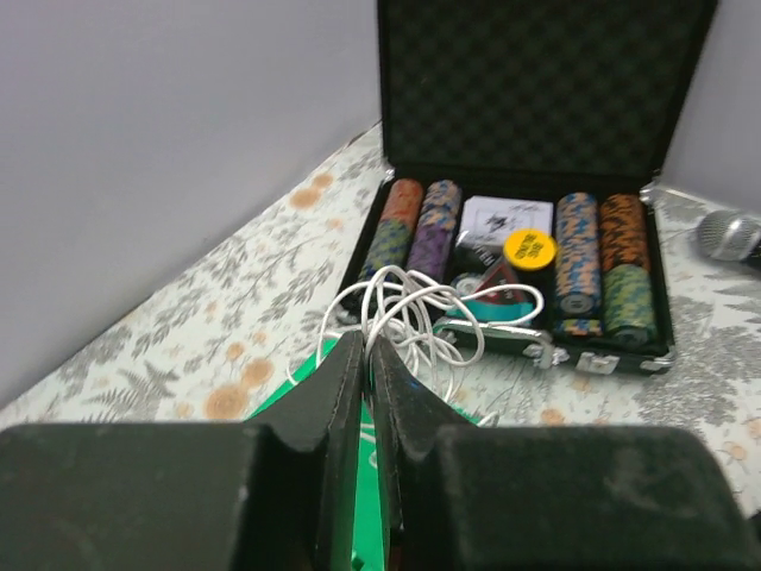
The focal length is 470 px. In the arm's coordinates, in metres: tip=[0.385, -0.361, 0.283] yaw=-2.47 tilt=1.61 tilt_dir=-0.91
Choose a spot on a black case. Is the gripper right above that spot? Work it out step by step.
Black case: pixel (542, 100)
Where the gripper would land: (407, 547)
Gap right in the image: about 0.165 m
Gap up in the image: about 0.377 m
Image right, in the arm's axes = (cos(yaw), sin(yaw)) = (cos(-2.47), sin(-2.47)) = (-0.783, -0.622)
Image up, in the arm's axes = (-sin(yaw), cos(yaw)) = (0.622, -0.783)
Move = gap right * image right + gap up * image up = 0.165 * (-0.783, -0.622) + 0.377 * (0.622, -0.783) = (0.105, -0.398) m
Goal = tip + move = (0.385, -0.361) + (0.105, -0.398) = (0.490, -0.759) m
Distance to move = sqrt(0.105^2 + (-0.398)^2) = 0.412 m
Lined up (within 0.02 m)? 0.412 >= 0.02, so no
